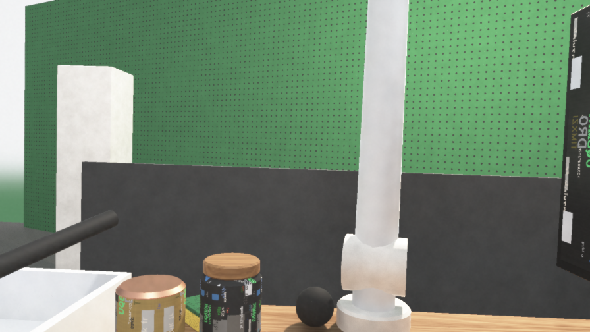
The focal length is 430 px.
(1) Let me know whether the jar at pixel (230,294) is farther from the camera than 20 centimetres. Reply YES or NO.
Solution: YES
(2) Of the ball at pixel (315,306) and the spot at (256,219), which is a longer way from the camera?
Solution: the spot at (256,219)
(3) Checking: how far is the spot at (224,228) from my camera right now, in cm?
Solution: 105.6 centimetres
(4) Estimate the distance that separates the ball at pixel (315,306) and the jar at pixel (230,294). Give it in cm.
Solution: 18.9 centimetres
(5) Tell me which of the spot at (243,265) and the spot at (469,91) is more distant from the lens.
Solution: the spot at (469,91)
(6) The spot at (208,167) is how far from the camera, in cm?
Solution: 105.2 centimetres
